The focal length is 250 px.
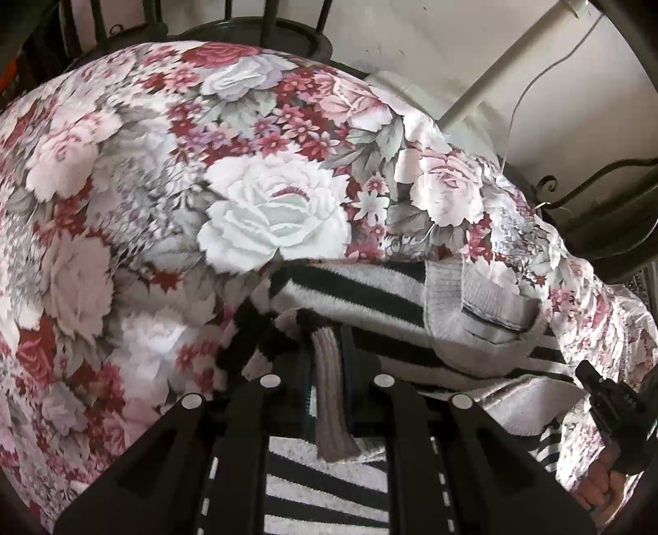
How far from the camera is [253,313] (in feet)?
0.49

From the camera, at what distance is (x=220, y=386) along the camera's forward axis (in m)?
0.14

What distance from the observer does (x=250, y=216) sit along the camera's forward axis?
156mm

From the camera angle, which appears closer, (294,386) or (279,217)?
(294,386)

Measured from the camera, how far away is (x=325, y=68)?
17.1cm

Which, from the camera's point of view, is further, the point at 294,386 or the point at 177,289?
the point at 177,289

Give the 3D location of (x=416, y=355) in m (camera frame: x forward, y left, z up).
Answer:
(0.164, -0.065, -0.061)

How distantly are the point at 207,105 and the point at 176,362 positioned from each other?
179 mm

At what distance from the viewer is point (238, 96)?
14.8cm

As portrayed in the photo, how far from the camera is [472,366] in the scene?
171 millimetres

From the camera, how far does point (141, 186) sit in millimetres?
131

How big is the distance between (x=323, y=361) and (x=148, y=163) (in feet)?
0.55

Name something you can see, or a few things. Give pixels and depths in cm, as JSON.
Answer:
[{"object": "striped sweater", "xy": [370, 296], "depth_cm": 16.1}, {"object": "floral bedspread", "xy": [144, 185], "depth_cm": 13.2}]

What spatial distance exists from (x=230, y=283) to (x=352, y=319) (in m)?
0.08

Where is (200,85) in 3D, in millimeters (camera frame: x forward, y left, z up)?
(139, 97, 142)

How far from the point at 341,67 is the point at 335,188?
48.0cm

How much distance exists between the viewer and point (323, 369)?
0.10m

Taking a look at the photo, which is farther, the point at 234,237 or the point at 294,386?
the point at 234,237
